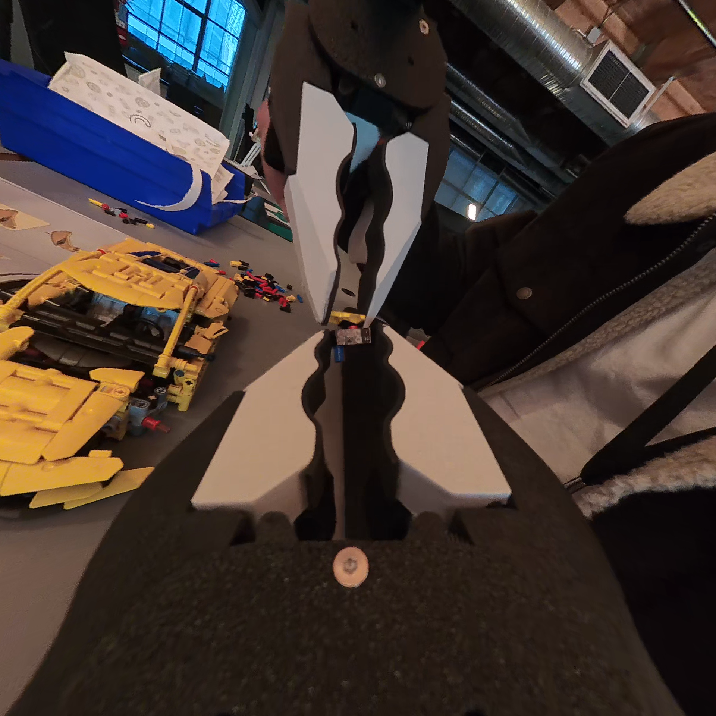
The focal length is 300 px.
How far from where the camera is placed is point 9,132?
1.366 feet

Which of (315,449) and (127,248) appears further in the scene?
(127,248)

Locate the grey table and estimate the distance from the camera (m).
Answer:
[47,562], 0.131 m

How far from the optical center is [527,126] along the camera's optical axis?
453.0 centimetres

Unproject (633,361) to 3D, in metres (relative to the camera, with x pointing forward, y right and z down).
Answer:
(0.241, 0.221, 0.003)

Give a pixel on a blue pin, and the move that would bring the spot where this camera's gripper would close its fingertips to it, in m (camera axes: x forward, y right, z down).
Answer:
(338, 353), offset (-0.007, -0.010, 0.012)

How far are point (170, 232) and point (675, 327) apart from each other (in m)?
0.612

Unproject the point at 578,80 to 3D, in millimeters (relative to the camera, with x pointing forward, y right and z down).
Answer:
(2811, 2064, -2594)

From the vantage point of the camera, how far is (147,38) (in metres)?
4.446

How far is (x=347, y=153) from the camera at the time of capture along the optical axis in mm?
137

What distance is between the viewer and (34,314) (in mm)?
178

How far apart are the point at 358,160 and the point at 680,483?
0.273 meters

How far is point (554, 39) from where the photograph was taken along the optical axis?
265.6 centimetres

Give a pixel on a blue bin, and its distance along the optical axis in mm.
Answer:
[97,155], 434 mm

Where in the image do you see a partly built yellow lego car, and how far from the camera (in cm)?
(112,309), 22.9 cm

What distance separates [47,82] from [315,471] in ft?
2.454

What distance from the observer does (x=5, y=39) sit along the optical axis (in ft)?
1.631

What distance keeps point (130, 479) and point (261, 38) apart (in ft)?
23.940

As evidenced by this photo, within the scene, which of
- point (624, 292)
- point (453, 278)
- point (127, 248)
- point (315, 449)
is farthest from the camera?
point (453, 278)

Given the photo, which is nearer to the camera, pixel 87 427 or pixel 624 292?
pixel 87 427

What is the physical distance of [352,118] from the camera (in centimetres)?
15.5
